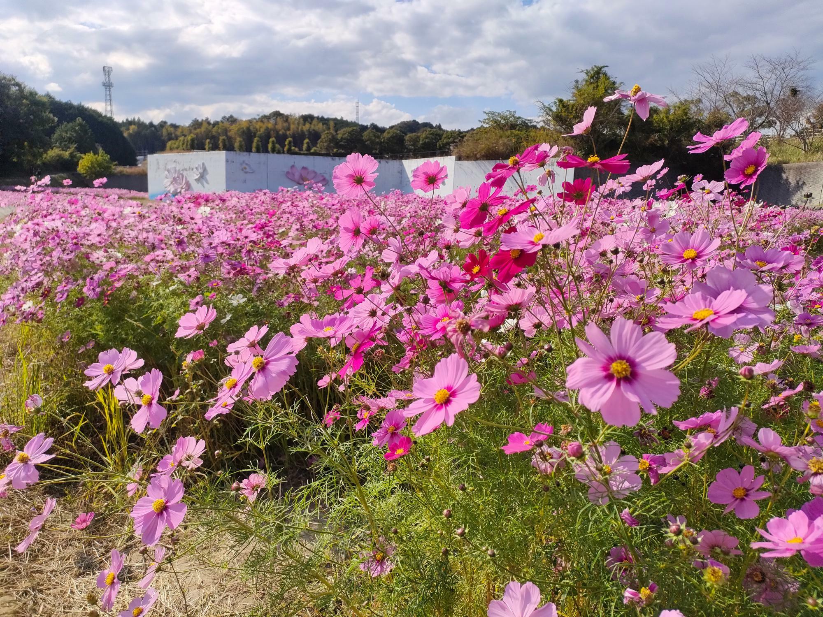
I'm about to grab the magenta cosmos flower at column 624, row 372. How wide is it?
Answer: about 0.078 meters
